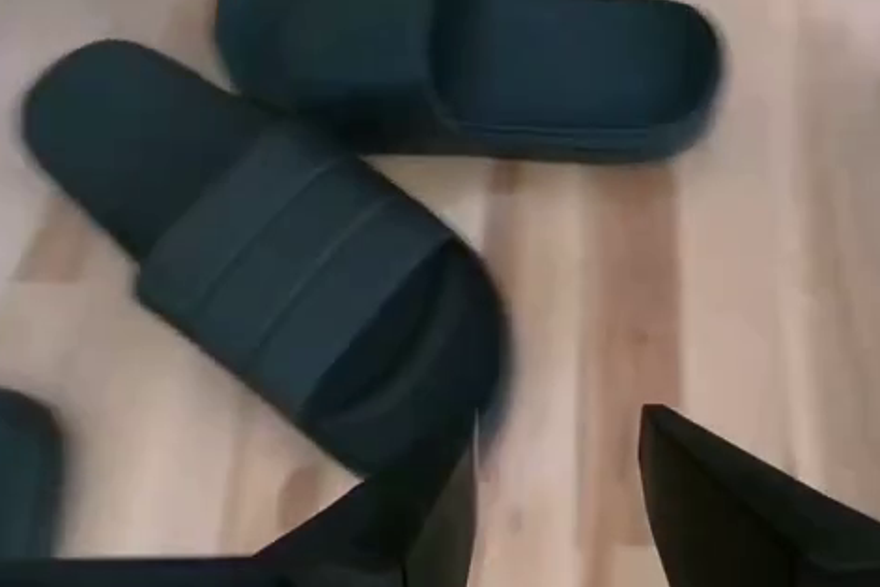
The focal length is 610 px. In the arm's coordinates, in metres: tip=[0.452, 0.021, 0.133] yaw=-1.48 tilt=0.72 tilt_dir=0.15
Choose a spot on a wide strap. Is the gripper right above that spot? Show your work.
Wide strap: at (277, 268)
Spot straight below the gripper: (555, 498)
Error right in the image ≈ -0.092 m
Error up in the image ≈ 0.069 m
Image right, in the arm's axes = (cos(yaw), sin(yaw)) = (cos(-1.48), sin(-1.48)) = (0.091, -0.996)
Image up, in the arm's axes = (-sin(yaw), cos(yaw)) = (0.996, 0.091)
Move = error right * image right + error up * image up = -0.092 * (0.091, -0.996) + 0.069 * (0.996, 0.091) = (0.060, 0.098) m
New position = tip + move = (0.452, 0.021) + (0.060, 0.098) = (0.512, 0.119) m
Distance to move = sqrt(0.060^2 + 0.098^2) = 0.115 m
Lined up (within 0.02 m)? 0.115 >= 0.02, so no
